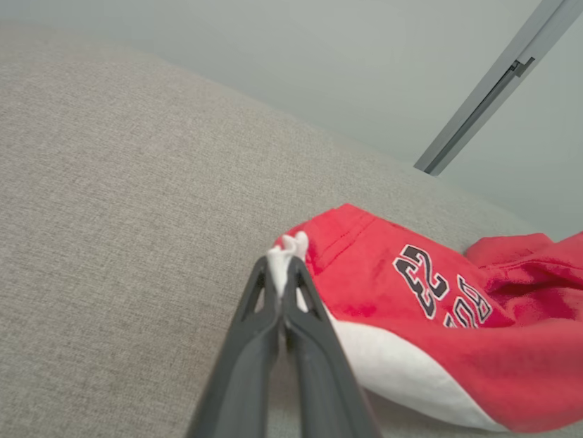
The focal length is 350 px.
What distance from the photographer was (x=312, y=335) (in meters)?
0.073

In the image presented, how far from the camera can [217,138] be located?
29.8 centimetres

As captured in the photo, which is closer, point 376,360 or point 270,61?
point 376,360

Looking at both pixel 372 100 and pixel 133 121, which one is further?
pixel 372 100

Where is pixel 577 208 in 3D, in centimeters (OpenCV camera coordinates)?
(63.7, -2.4, 75.6)

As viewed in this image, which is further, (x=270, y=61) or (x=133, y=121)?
(x=270, y=61)

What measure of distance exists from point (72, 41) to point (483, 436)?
0.471 meters

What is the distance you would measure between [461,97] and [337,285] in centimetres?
63.1

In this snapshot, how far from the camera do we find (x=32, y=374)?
5.34 inches

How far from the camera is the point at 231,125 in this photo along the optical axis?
32.4 centimetres

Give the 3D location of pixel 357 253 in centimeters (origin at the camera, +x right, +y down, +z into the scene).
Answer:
(2.9, 1.6, 15.4)

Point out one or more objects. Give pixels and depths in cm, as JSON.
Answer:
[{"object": "garment", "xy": [473, 332], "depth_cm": 13.5}]

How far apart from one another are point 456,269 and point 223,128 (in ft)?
0.745

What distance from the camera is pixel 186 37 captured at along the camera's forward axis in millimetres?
620

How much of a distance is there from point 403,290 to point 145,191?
0.550 feet

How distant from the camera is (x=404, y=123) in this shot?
0.682m

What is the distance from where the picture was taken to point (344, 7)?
0.568 meters

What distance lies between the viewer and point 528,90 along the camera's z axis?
2.039ft
